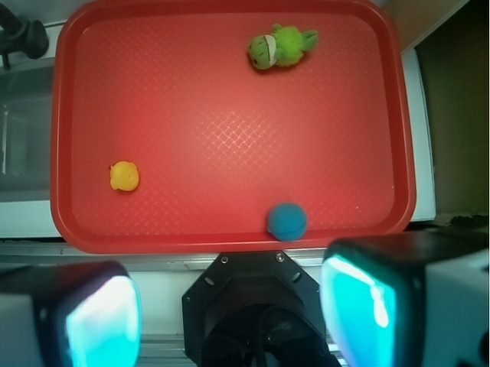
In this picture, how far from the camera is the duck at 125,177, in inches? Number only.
10.5
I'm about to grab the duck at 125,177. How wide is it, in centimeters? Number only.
2.9
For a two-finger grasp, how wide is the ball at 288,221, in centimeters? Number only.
4.0
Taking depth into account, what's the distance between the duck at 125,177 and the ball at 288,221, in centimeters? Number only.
17.8
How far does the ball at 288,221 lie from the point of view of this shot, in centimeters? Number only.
26.0
